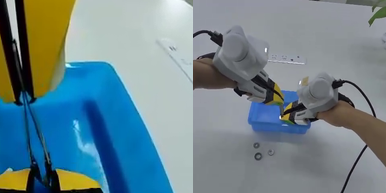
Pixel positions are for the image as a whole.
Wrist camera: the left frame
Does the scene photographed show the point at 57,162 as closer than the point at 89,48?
Yes

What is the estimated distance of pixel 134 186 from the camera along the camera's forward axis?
13.2 centimetres

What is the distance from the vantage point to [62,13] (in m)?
0.048

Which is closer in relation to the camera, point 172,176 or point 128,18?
point 172,176

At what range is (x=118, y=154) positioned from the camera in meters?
0.157

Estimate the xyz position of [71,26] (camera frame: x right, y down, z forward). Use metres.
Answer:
(-0.043, -0.132, 0.324)

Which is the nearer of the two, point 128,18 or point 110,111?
point 110,111

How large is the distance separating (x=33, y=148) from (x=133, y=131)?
0.089 meters

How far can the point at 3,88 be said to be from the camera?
0.048 metres

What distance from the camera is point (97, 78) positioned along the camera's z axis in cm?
18.2

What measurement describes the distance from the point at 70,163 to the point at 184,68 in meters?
0.274

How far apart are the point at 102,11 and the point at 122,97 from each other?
334 mm

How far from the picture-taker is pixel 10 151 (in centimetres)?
14.5

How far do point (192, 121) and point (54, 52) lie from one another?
0.781 feet

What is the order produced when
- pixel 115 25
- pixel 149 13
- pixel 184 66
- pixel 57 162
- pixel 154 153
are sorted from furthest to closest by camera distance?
pixel 149 13, pixel 115 25, pixel 184 66, pixel 57 162, pixel 154 153

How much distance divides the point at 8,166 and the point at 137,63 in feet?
0.770

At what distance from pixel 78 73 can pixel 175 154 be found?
0.143 metres

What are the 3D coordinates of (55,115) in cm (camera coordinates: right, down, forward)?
(-4.2, 2.0, 18.3)

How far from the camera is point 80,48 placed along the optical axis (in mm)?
280

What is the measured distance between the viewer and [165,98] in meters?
0.245

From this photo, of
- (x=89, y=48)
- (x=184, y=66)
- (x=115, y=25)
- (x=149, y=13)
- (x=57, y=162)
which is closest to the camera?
(x=57, y=162)

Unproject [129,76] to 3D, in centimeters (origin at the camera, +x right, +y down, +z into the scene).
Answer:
(4.8, -2.8, 25.8)

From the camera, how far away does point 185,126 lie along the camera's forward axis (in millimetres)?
219
